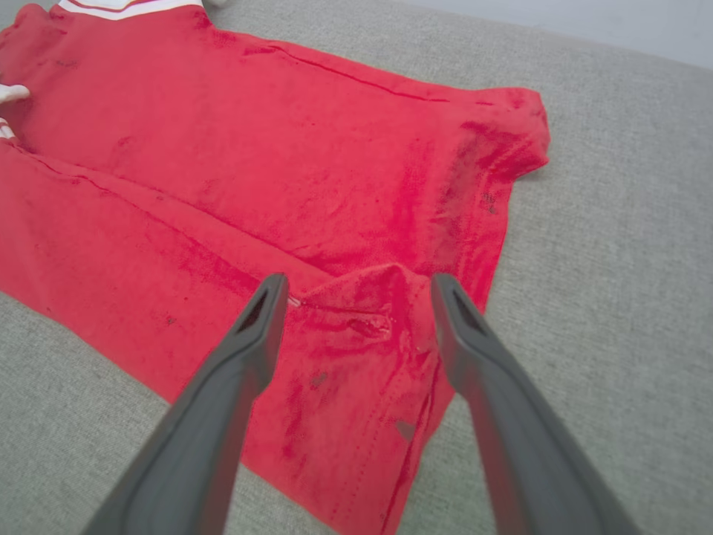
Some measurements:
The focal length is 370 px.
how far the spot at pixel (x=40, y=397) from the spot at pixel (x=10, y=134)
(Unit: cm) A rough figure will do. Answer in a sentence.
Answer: Going straight from the spot at pixel (x=40, y=397) to the spot at pixel (x=10, y=134) covers 17 cm.
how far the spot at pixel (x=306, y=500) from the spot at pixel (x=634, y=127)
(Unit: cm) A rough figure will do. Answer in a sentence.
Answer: Going straight from the spot at pixel (x=306, y=500) to the spot at pixel (x=634, y=127) covers 26 cm.
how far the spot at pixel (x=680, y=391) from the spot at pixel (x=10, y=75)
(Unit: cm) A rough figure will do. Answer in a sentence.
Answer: Going straight from the spot at pixel (x=680, y=391) to the spot at pixel (x=10, y=75) covers 47 cm.
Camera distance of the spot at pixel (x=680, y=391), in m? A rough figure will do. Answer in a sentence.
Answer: The spot at pixel (x=680, y=391) lies at roughly 0.15 m from the camera.
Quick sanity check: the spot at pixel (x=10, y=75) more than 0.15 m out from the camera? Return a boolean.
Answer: true
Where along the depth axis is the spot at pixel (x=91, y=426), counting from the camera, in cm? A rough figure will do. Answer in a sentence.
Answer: Along the camera's viewing axis, the spot at pixel (x=91, y=426) is 16 cm out.
